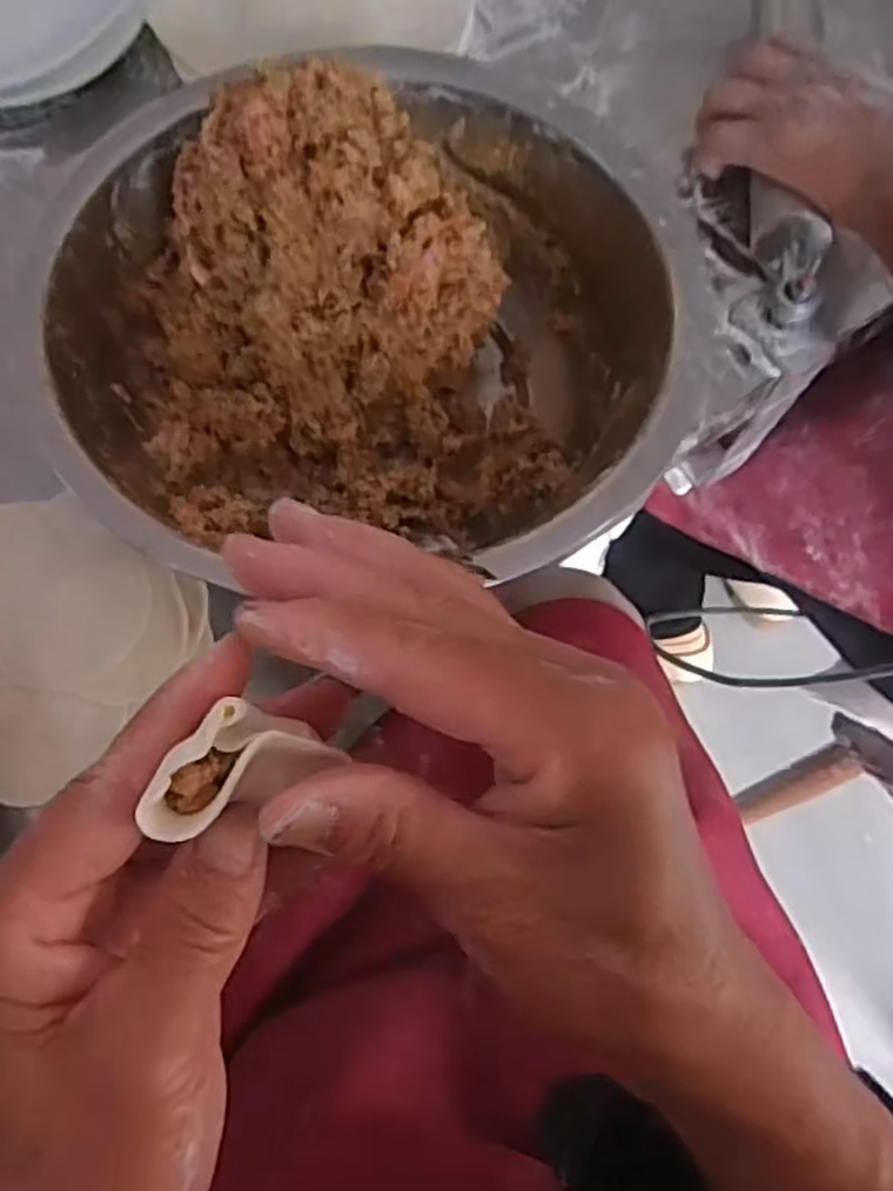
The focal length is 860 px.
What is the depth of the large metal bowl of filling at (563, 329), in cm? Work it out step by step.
Opposite edges: (42, 316), (705, 316)
True size ≈ 30.1 cm
Size in pixels = 705 - 42 = 663 px
Distance = focal length × true size / size in pixels = 860 × 30.1 / 663 = 39.0 cm
